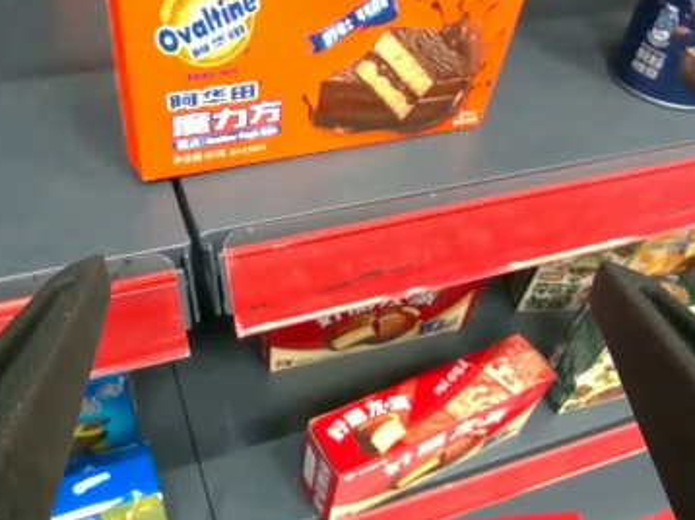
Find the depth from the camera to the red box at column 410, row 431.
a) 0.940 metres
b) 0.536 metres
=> b) 0.536 metres
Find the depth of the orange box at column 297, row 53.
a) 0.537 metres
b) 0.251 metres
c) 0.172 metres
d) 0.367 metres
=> b) 0.251 metres
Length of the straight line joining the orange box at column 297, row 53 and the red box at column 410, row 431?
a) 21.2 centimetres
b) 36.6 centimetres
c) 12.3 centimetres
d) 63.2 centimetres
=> b) 36.6 centimetres
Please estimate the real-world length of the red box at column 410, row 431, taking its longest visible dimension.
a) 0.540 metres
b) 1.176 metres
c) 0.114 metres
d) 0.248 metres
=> d) 0.248 metres
